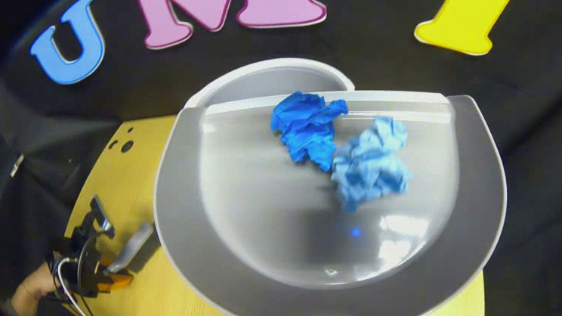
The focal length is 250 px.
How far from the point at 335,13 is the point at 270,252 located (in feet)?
1.304

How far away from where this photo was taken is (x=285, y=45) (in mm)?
414

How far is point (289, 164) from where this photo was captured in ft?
0.502

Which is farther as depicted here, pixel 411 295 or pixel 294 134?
pixel 294 134

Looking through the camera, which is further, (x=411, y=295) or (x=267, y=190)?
(x=267, y=190)

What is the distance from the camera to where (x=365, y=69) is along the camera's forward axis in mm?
429

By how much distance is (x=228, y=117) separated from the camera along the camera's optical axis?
17.5 centimetres

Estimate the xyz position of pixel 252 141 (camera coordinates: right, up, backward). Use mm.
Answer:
(-20, 13, -166)

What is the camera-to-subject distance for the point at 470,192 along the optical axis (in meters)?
0.109

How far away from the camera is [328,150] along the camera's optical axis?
14.4 cm

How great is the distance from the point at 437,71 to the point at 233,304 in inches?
19.76

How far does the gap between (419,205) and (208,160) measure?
0.474 ft

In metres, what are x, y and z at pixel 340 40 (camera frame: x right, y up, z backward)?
(0.093, 0.243, -0.378)

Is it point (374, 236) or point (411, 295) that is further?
point (374, 236)

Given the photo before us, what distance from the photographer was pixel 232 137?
0.562 feet

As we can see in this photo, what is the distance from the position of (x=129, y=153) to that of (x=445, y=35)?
85.1 cm

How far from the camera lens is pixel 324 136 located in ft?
0.480

